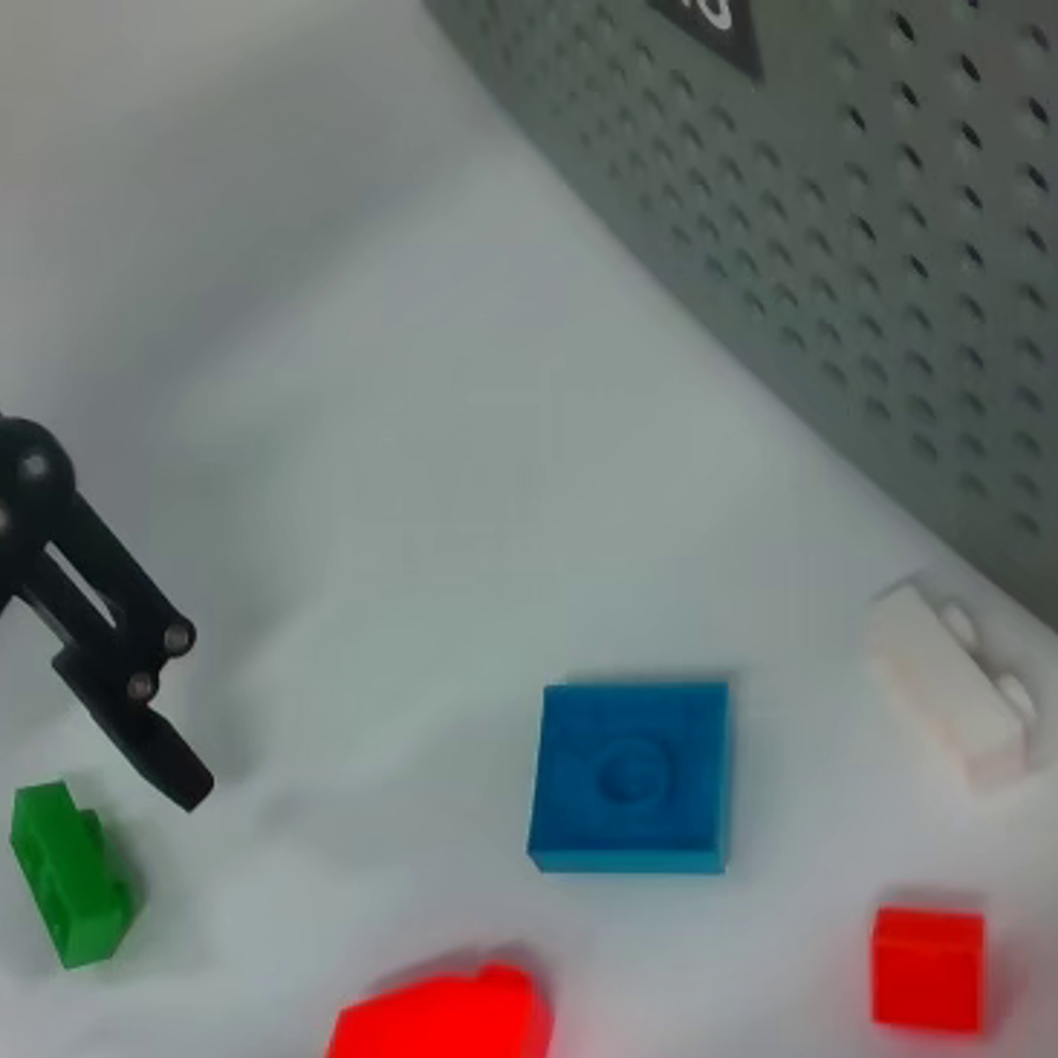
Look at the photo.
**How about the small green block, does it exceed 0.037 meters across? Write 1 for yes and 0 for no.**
0

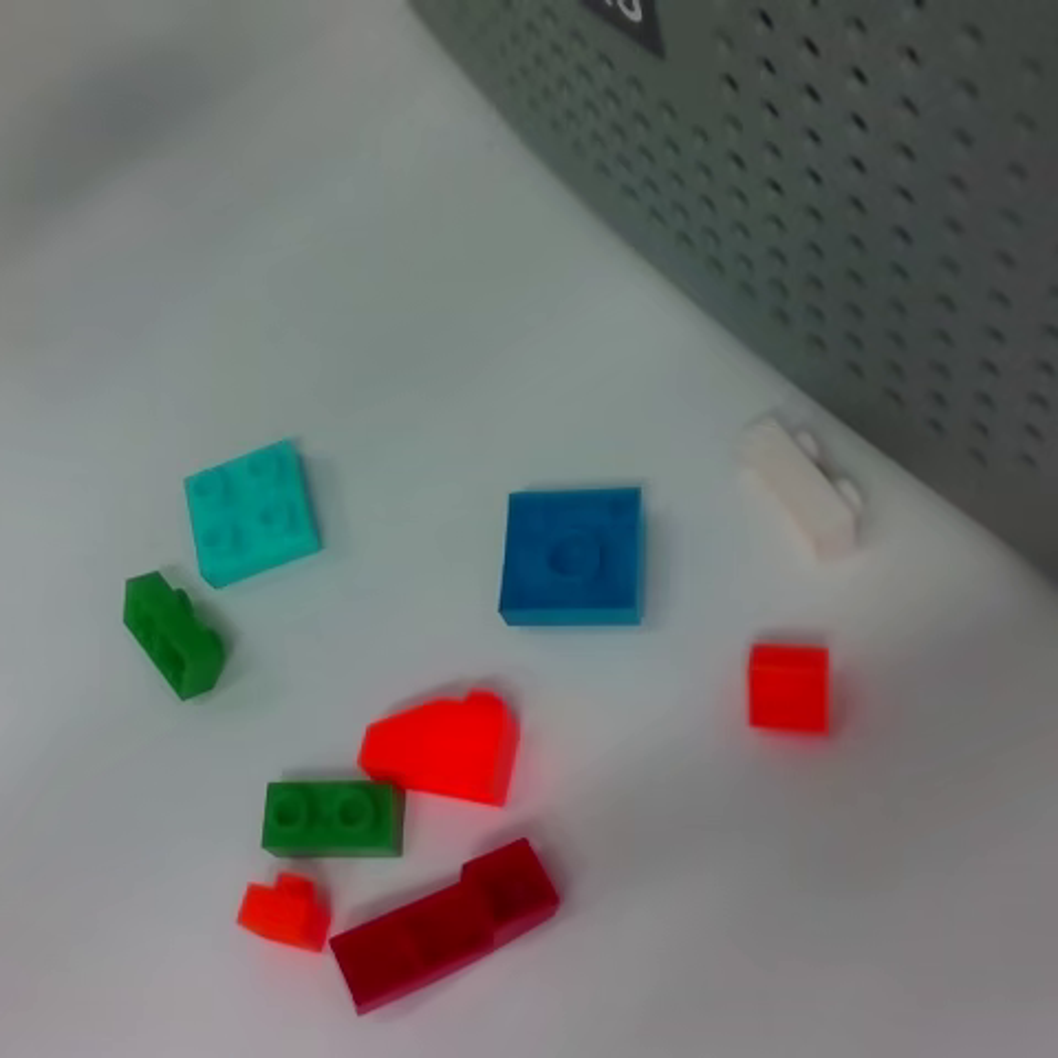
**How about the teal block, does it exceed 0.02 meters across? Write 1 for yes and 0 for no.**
1

